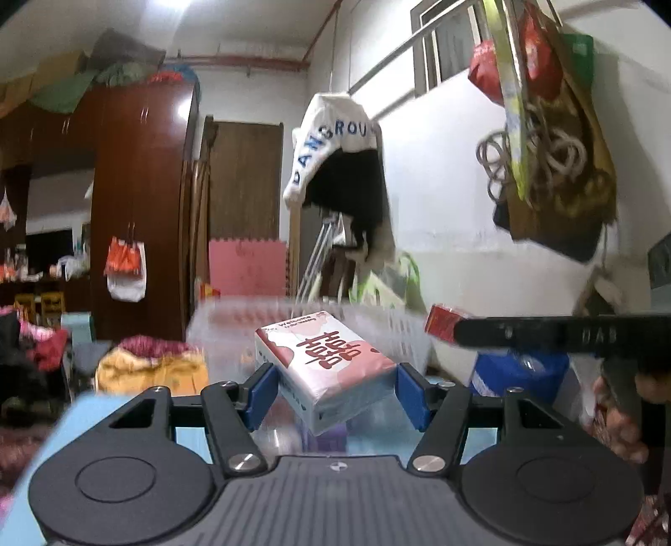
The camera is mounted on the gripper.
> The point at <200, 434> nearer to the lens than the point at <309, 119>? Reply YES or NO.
YES
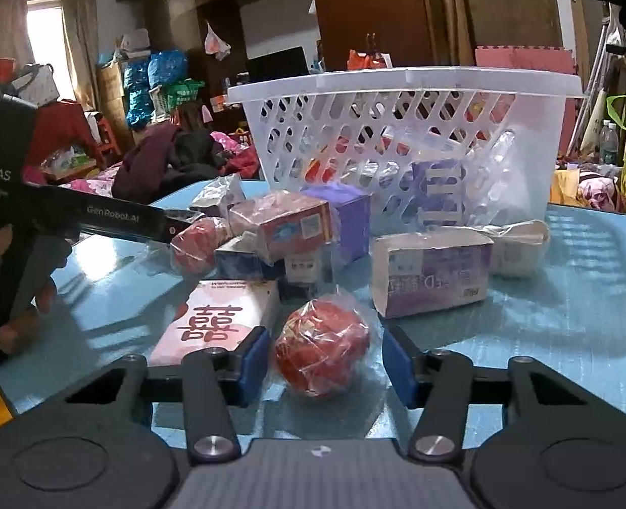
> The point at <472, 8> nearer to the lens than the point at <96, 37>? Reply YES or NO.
YES
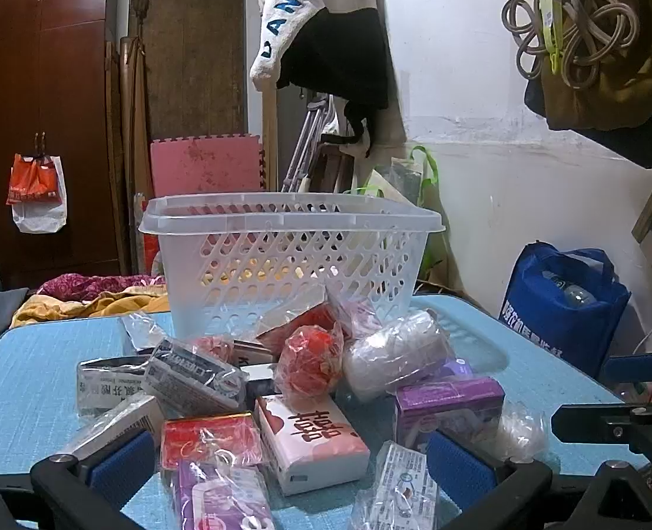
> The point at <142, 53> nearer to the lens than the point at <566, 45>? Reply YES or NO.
NO
